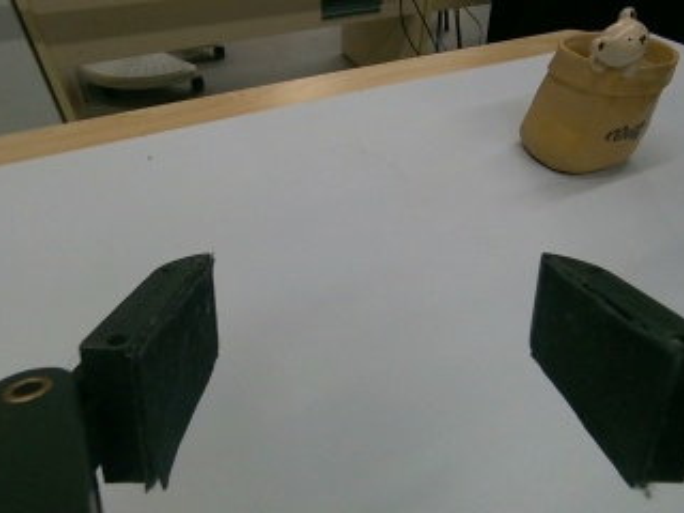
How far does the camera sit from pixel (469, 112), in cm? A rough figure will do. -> About 41 cm
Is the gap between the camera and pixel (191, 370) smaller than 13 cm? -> Yes
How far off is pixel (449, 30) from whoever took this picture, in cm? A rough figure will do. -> About 170 cm
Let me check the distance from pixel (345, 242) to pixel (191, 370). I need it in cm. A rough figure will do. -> About 20 cm
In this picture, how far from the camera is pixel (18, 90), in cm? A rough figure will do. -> About 117 cm
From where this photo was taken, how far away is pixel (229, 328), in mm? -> About 235 mm
